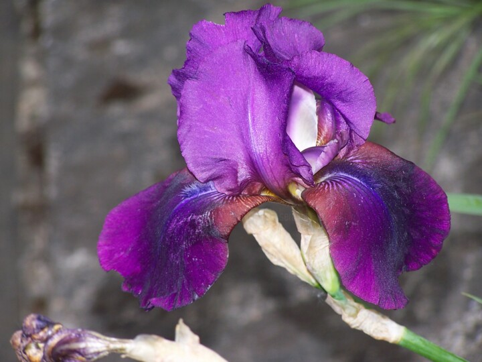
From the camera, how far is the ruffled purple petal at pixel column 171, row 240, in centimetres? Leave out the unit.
30.4
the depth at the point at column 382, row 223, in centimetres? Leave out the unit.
28.8
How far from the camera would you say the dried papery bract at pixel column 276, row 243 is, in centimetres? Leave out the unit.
31.5
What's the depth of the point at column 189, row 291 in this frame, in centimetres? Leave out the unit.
29.7
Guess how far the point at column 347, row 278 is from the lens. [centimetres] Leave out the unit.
28.0
